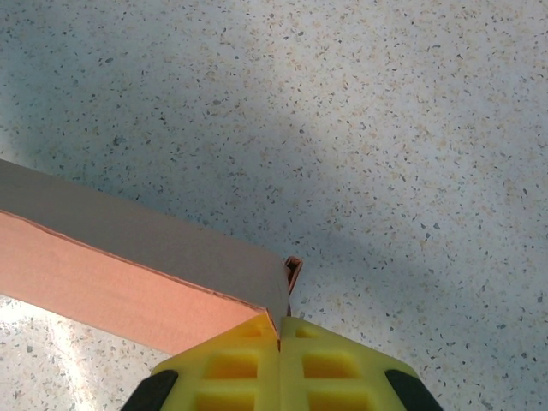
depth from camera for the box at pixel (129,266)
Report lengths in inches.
3.3 in
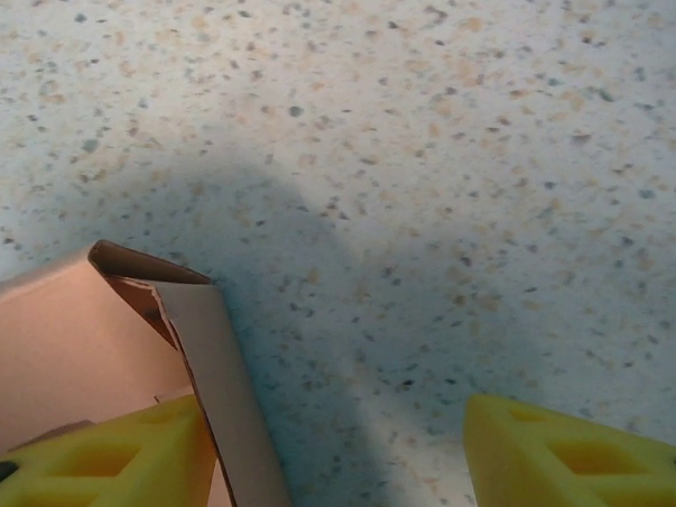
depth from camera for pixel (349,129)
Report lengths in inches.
4.5 in
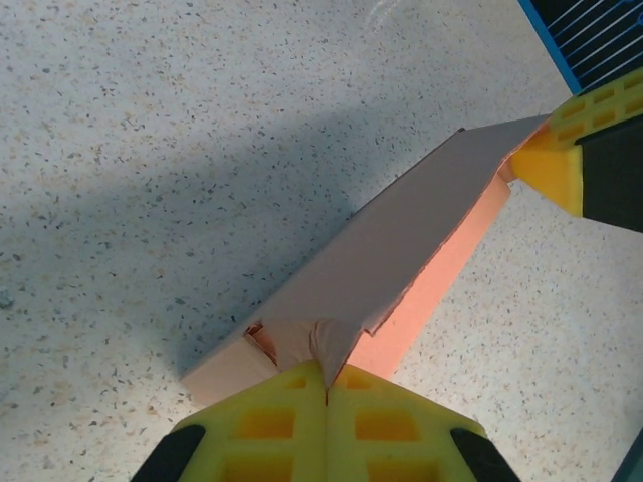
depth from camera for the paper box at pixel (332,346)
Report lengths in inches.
3.4 in
